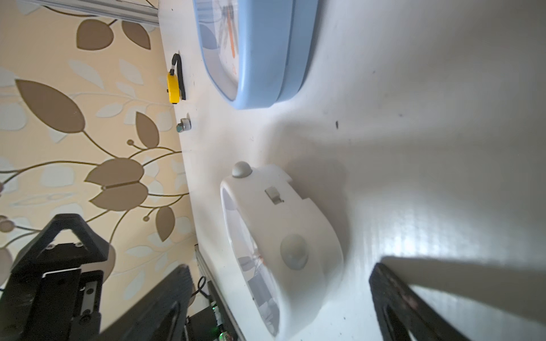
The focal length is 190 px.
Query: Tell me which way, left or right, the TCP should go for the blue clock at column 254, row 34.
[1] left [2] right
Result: [1] left
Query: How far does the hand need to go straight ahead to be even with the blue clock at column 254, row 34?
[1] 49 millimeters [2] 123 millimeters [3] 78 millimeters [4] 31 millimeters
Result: [4] 31 millimeters
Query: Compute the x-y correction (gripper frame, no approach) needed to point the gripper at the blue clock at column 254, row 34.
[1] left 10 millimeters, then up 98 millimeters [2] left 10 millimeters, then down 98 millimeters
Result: [1] left 10 millimeters, then up 98 millimeters
